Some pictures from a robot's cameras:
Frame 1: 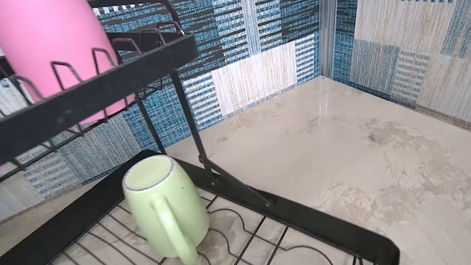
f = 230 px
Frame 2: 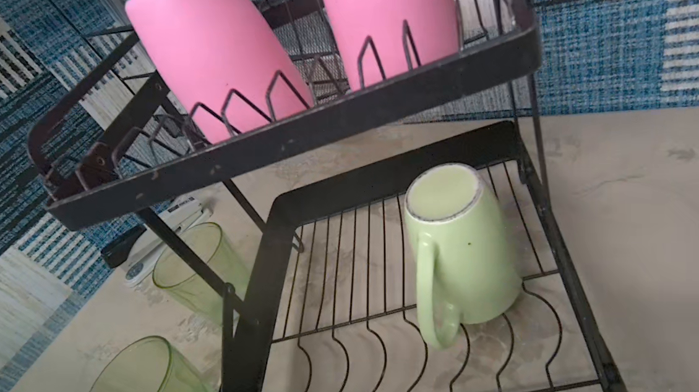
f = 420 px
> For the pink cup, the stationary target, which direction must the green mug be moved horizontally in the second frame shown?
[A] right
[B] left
B
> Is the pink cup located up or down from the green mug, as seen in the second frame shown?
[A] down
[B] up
B
